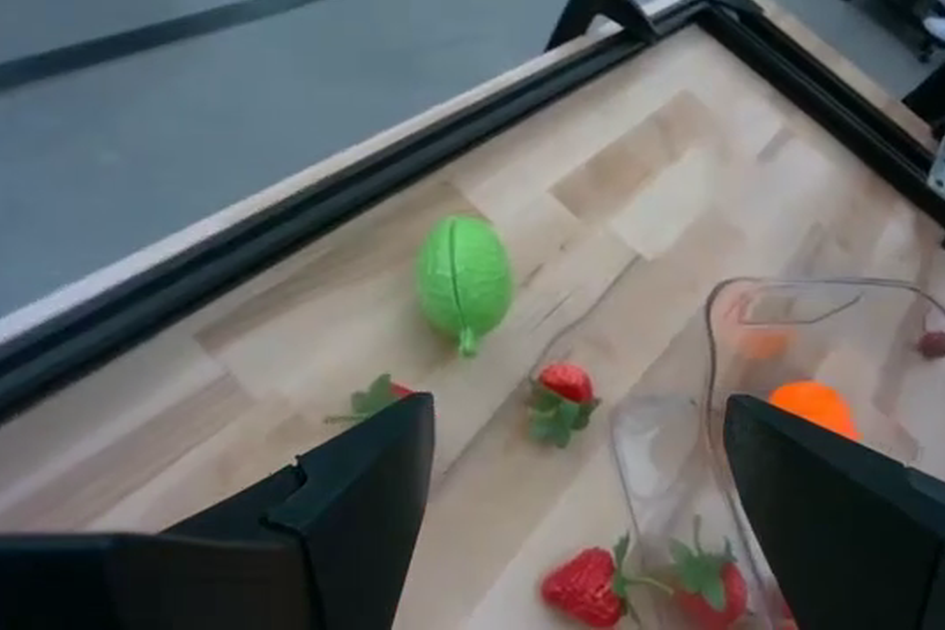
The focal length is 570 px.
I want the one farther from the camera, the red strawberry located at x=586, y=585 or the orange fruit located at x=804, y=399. The orange fruit
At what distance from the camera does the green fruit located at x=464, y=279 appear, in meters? 0.276 m
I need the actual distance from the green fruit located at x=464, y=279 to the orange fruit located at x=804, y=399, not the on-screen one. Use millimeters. 206 mm
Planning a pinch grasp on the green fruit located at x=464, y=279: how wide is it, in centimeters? 4.7 cm
